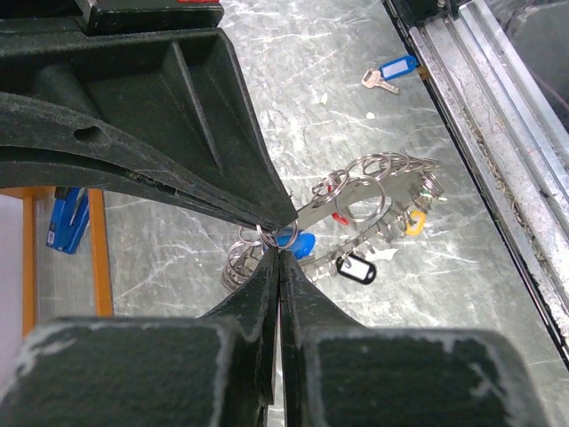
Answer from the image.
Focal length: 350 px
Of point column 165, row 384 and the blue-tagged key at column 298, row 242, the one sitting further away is the blue-tagged key at column 298, row 242.
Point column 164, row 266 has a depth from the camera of 51.7 cm.
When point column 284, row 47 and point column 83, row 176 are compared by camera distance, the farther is point column 284, row 47.
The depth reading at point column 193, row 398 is 3.2 cm.
